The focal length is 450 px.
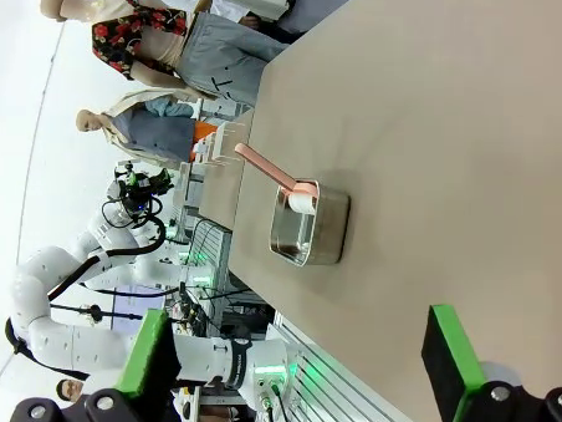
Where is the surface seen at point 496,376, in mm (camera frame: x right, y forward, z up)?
(55, 101, -43)

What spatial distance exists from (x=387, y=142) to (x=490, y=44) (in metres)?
0.202

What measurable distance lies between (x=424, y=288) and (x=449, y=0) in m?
0.342

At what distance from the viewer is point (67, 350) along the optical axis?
3.010 ft

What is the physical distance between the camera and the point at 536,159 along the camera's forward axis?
337 millimetres

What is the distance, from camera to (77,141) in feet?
14.330

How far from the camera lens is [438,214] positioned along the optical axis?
455 millimetres

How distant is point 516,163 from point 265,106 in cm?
87.7

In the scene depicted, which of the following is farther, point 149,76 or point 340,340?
point 149,76

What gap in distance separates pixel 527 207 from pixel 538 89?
0.106 metres

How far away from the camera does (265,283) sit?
934mm

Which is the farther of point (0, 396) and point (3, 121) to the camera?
point (3, 121)

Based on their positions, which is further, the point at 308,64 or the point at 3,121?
the point at 3,121

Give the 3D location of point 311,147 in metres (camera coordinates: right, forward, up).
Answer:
(0.055, 0.820, 0.116)

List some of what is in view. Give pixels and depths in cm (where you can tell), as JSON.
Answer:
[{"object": "table", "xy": [504, 121], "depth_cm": 38.0}, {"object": "pan", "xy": [311, 225]}]

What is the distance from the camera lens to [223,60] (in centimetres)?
163.6

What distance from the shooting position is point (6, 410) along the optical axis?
344.9 centimetres

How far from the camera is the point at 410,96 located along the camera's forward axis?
53.6 centimetres
